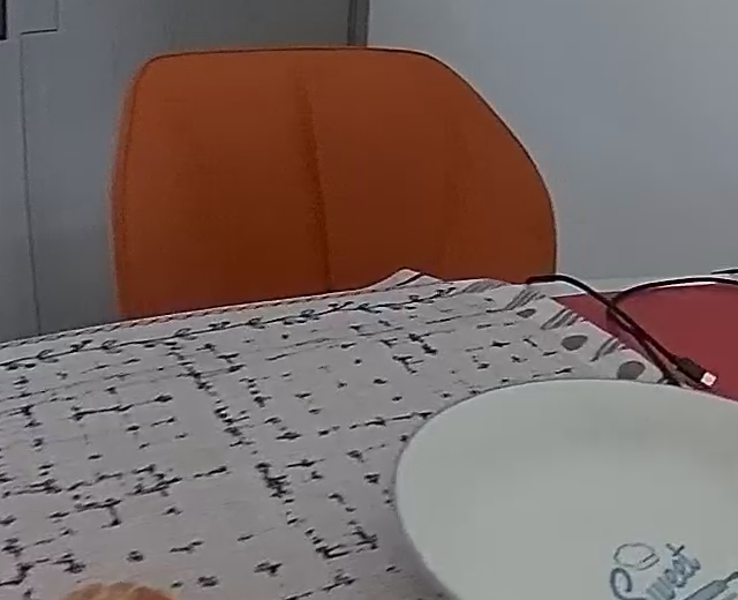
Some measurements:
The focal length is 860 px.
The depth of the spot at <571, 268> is 52.0 inches.
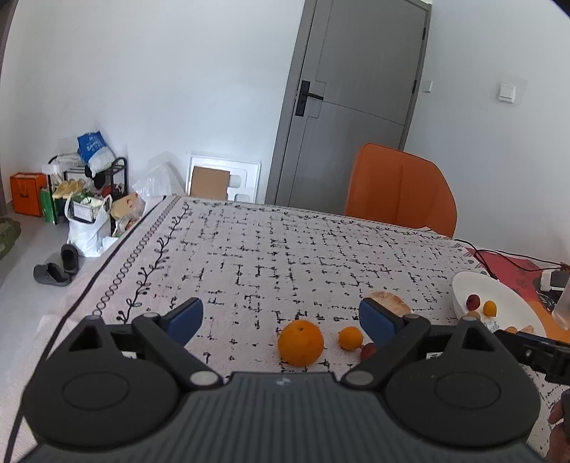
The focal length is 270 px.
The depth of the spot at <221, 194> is 66.1 inches.
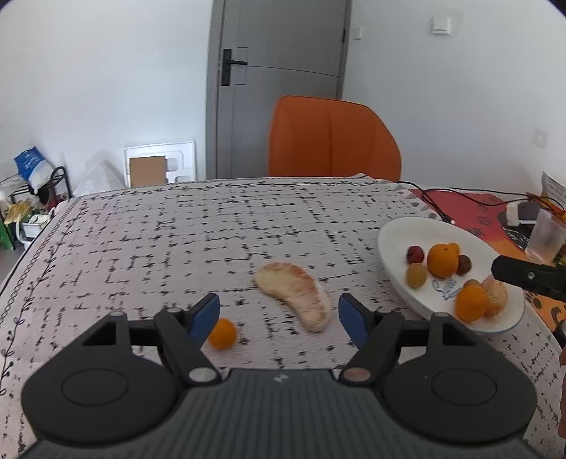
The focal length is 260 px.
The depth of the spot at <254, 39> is 49.3 inches.
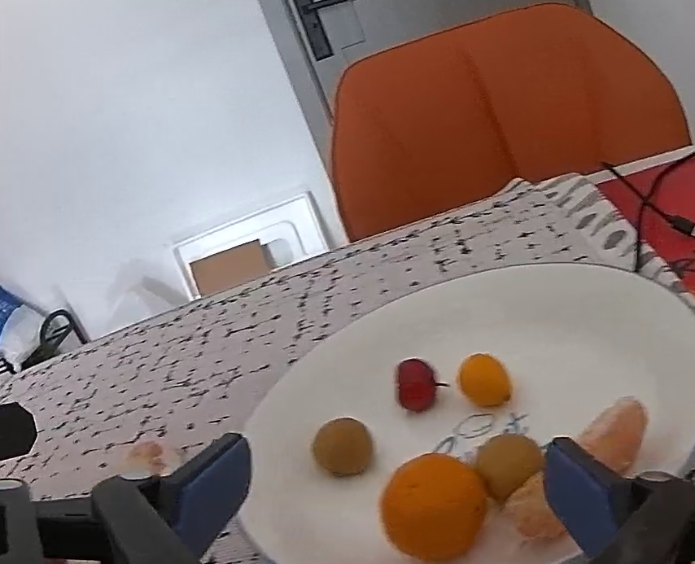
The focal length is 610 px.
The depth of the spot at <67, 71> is 65.9 inches.
